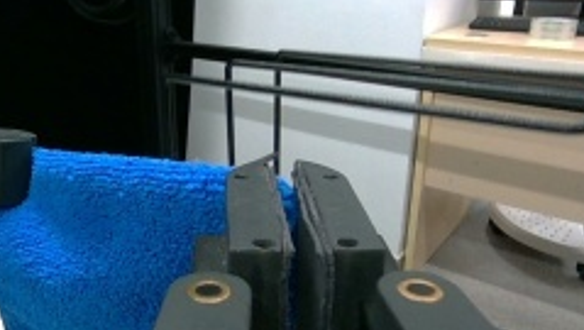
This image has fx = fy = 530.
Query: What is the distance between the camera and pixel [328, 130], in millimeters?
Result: In camera coordinates, pixel [328, 130] has a depth of 1658 mm.
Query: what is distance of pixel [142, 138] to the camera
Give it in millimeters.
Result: Pixel [142, 138] lies at roughly 1810 mm from the camera.
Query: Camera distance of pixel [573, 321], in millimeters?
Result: Pixel [573, 321] has a depth from the camera of 1519 mm.
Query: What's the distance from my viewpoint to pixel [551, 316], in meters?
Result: In this image, the depth of pixel [551, 316] is roughly 1.531 m.
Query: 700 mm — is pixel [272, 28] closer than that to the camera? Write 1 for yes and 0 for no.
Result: 0
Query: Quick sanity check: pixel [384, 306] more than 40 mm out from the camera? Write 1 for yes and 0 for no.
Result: 1
